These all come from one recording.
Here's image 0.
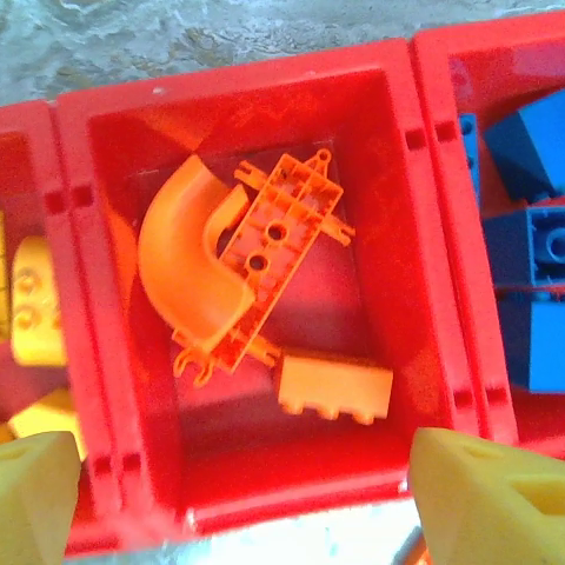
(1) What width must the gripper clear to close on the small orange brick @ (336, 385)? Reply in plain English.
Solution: It measures about 2.6 centimeters.
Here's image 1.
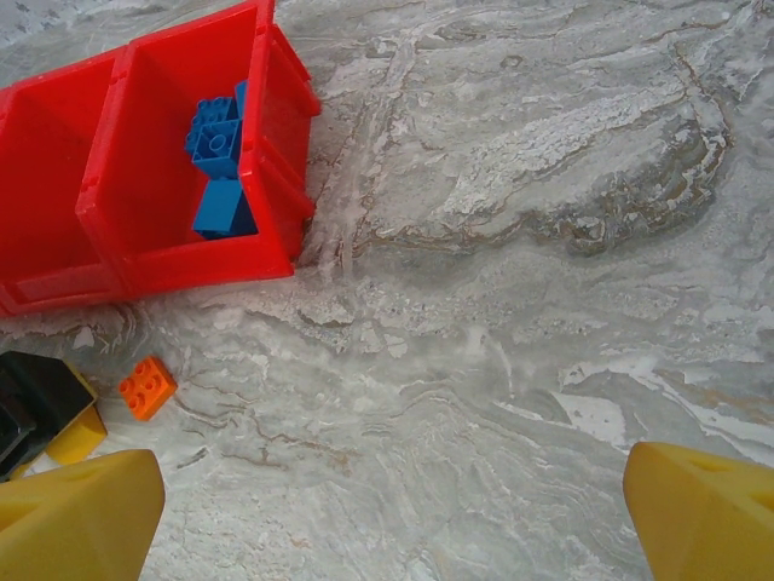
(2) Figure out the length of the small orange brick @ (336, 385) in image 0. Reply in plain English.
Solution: It measures roughly 4.7 centimeters.
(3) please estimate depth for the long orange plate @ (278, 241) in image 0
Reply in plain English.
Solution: The depth is 20.5 centimeters.
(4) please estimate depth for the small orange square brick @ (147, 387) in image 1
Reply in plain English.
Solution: The depth is 31.3 centimeters.
